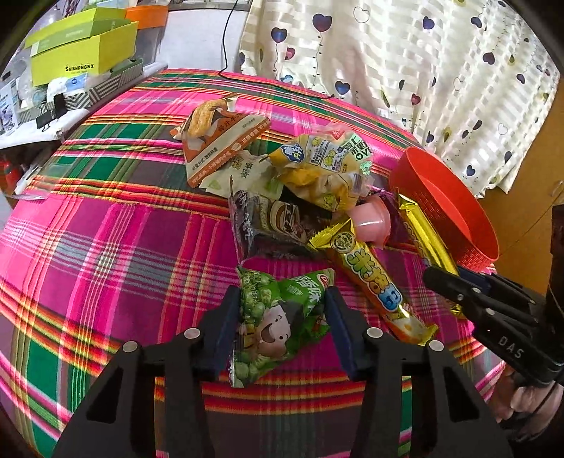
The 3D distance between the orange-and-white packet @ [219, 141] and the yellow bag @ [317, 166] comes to 8.7 centimeters.
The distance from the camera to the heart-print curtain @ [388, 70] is 45.2 centimeters.
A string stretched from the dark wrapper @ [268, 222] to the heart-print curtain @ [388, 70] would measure 67.3 centimeters.
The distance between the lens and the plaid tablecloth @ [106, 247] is 12.3 centimeters.
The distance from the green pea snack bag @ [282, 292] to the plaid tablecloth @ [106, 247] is 13.3 centimeters.
